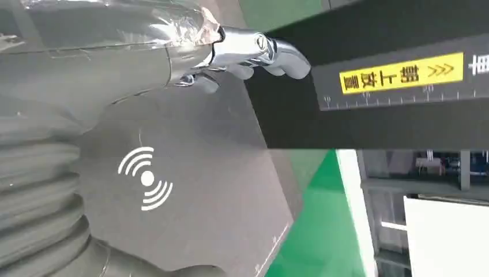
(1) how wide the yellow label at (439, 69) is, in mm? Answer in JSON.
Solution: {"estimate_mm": 21}
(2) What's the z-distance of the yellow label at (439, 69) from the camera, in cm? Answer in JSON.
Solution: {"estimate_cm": 19.4}
